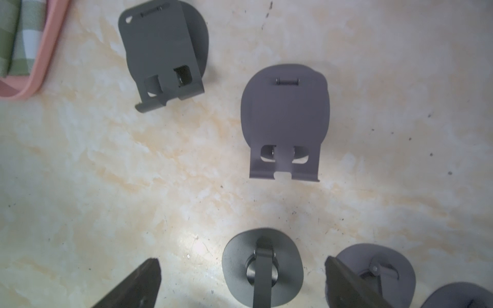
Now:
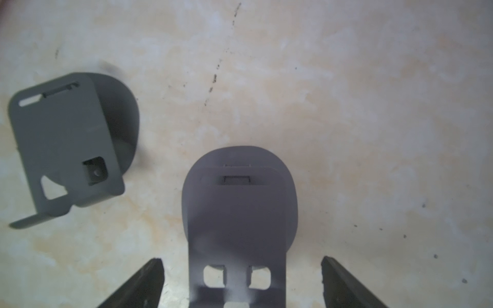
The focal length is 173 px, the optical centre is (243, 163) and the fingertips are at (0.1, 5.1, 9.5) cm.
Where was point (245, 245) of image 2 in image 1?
[291, 130]
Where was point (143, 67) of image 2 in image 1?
out of view
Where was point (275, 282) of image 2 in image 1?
[311, 159]
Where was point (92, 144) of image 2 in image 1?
[180, 55]
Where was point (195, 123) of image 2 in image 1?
[253, 44]
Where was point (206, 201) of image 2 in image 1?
[265, 97]
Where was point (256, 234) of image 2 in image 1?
[300, 123]
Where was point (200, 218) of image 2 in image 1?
[260, 108]
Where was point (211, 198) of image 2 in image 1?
[269, 95]
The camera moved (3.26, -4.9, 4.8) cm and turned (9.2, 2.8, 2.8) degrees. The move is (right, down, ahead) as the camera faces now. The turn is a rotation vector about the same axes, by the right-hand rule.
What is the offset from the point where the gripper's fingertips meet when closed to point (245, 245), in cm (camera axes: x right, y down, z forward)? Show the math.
In image 1: (291, 130)
Lens distortion: small, but non-square pixels can throw off triangulation
Depth ≈ 10.3 cm
Right of the camera ≈ 0.1 cm
Down from the camera ≈ 4.5 cm
From the fingertips = (right, down, depth) − fingertips = (0.1, 4.5, 10.3) − (0.1, 5.1, 9.5) = (0.0, -0.6, 0.8) cm
Between the fingers? maybe
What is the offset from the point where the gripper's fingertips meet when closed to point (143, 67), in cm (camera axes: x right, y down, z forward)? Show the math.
In image 1: out of view, so can't triangulate
Depth ≈ 13.3 cm
Right of the camera ≈ -7.7 cm
Down from the camera ≈ -6.9 cm
From the fingertips = (right, down, depth) − fingertips = (-7.7, -6.9, 13.3) − (0.1, 5.1, 9.5) = (-7.8, -12.0, 3.8) cm
Between the fingers? no
